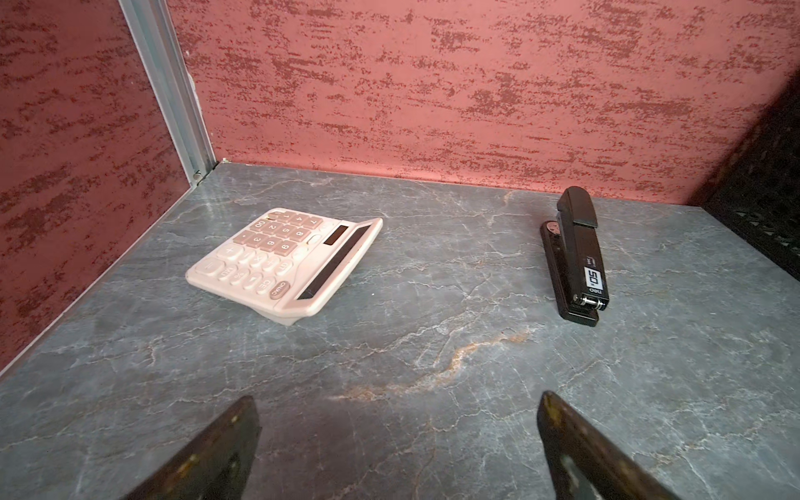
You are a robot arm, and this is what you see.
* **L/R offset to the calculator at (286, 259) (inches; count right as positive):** -4
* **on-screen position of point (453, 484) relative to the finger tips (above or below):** below
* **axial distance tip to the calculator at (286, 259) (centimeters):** 15
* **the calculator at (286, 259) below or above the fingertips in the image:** above
